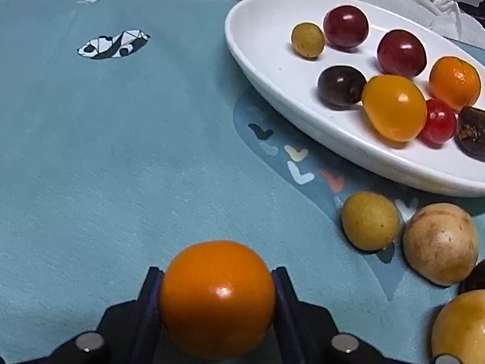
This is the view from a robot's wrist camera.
Pushing the tan round fruit at <440, 234> to the white oval plate at <259, 24> moves it, in depth from the camera, farther
Moving the orange tomato at <217, 297> over to the tan round fruit at <440, 234> requires a horizontal shift in the frame to the right.
compared to the white oval plate at <259, 24>, the tan round fruit at <440, 234> is more to the right in this shot.
In image terms, the vertical direction the tan round fruit at <440, 234> must move to reach the orange tomato at <217, 297> is down.
The answer for where the tan round fruit at <440, 234> is vertically in the image relative to the white oval plate at <259, 24> is down.
